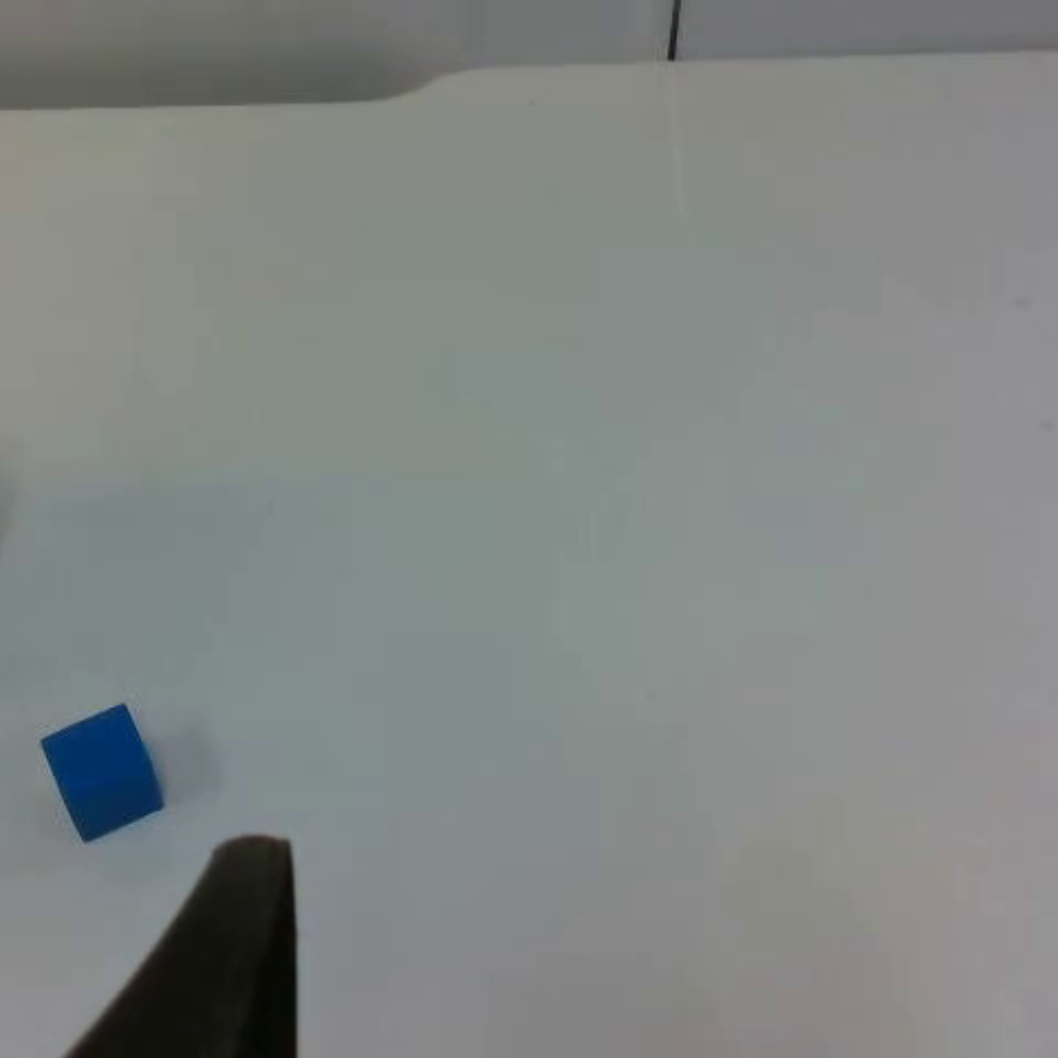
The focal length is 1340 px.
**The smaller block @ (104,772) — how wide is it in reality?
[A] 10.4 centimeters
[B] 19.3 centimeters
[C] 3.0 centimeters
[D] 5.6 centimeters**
C

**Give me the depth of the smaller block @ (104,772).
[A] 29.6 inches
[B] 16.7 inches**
B

